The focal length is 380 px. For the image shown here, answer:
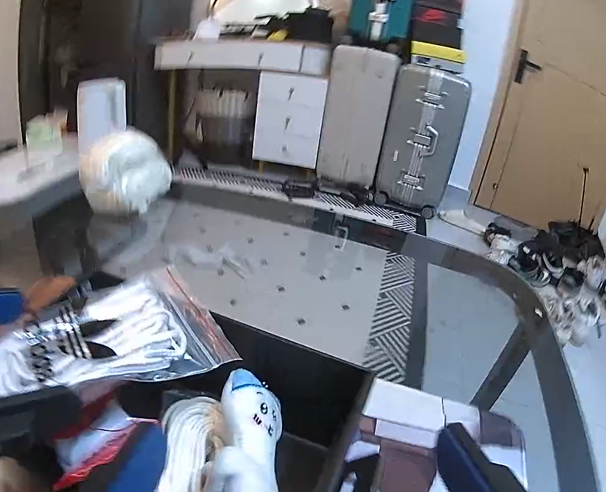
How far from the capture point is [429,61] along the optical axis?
1583mm

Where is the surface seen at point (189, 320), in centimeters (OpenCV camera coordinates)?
(-5.4, 3.4, 16.8)

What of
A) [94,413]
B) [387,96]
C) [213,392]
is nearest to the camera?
[94,413]

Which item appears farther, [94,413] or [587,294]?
[587,294]

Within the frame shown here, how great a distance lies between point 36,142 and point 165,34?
3.560 ft

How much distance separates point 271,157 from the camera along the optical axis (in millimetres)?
1950

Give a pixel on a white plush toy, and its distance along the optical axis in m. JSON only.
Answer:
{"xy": [235, 480], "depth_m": 0.124}

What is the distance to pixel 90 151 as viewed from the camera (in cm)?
43.3

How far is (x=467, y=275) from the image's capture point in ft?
1.43

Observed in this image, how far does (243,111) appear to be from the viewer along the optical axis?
6.336ft

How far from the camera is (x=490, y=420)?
0.749ft

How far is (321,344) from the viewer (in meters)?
0.29

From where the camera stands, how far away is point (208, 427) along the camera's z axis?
17.1 cm

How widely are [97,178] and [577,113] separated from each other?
239.9 cm

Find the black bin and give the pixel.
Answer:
(339,438)

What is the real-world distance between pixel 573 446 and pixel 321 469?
0.22m

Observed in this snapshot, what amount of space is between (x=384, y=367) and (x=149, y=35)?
227.6cm

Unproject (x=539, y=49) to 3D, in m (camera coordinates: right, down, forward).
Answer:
(1.317, -1.233, 1.632)

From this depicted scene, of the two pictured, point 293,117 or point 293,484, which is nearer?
point 293,484
